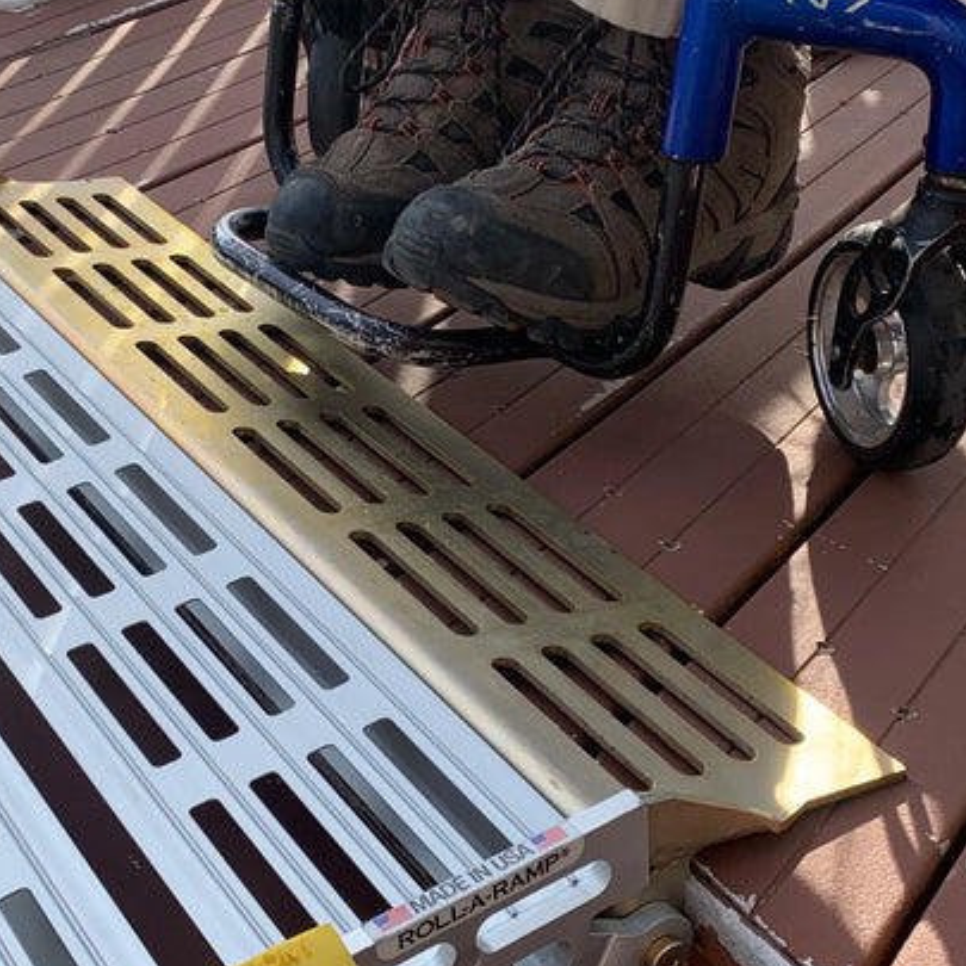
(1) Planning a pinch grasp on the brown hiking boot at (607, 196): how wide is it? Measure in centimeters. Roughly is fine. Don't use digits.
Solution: Thirteen centimetres
